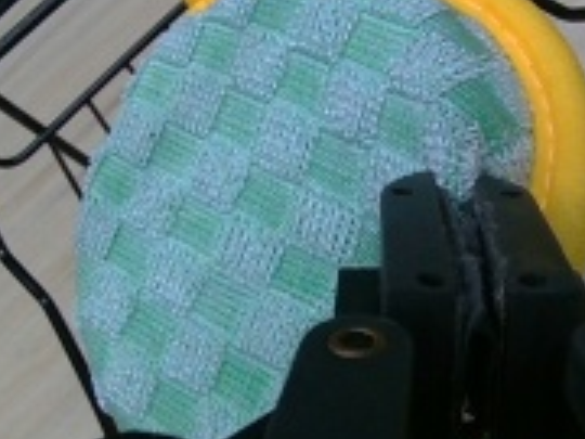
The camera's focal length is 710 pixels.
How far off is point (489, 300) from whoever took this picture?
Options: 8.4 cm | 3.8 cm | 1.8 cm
8.4 cm
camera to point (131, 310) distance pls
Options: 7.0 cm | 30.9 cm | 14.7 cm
14.7 cm
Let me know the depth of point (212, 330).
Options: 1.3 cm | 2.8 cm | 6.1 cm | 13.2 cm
13.2 cm
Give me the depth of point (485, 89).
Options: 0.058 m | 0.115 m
0.115 m
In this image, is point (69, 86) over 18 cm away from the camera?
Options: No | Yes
Yes
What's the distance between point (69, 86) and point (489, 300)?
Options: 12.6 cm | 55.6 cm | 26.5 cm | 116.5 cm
26.5 cm
